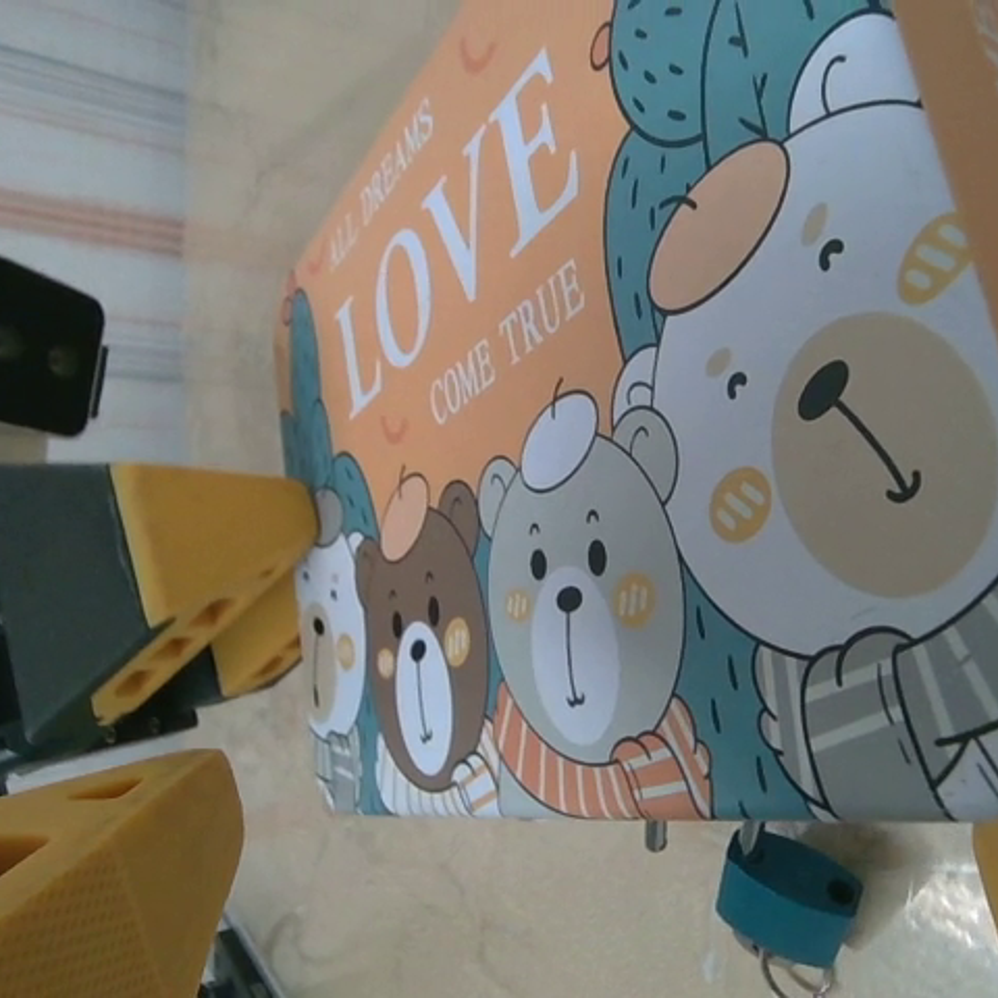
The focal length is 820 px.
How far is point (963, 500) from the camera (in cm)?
6.5
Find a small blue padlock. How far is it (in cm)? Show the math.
Pixel: (789, 895)
Endpoints: (723, 874), (852, 927)
Span in pixels = √((852 − 723)² + (927 − 874)²) = 139 px
Real span ≈ 2.4 cm
Depth = focal length × real span ÷ span in pixels = 820 × 2.4 ÷ 139 = 14.2 cm
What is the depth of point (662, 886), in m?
0.203
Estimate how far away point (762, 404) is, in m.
0.082
